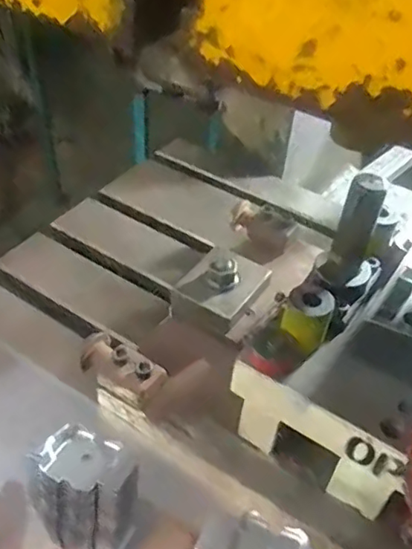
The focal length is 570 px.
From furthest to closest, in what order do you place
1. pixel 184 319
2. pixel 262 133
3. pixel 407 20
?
pixel 262 133 → pixel 184 319 → pixel 407 20

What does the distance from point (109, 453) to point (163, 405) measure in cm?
13.2

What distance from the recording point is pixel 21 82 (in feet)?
7.297

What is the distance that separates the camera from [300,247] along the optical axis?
30.13 inches

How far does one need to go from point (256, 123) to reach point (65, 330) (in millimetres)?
460

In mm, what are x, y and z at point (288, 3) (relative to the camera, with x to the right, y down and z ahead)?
(26, -86, 183)

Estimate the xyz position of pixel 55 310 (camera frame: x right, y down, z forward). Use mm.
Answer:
(-188, 45, 704)

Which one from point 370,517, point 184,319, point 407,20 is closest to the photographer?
point 407,20

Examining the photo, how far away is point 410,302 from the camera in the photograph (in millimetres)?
502

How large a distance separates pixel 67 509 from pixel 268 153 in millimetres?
650

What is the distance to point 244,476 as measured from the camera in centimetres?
56.2

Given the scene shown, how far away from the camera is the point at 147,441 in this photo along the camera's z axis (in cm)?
57.4

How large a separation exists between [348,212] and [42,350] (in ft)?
1.343

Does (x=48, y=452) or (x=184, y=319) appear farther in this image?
(x=184, y=319)

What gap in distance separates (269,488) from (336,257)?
0.232 metres

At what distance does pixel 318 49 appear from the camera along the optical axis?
185 mm

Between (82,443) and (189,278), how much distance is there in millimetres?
256

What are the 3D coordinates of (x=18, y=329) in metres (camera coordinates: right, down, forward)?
(-0.231, 0.068, 0.695)

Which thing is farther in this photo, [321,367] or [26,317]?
[26,317]

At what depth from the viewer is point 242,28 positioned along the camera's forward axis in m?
0.196

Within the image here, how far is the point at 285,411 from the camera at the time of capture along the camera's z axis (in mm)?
509

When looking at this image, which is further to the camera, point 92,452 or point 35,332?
point 35,332

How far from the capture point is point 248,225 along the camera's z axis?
78.8cm
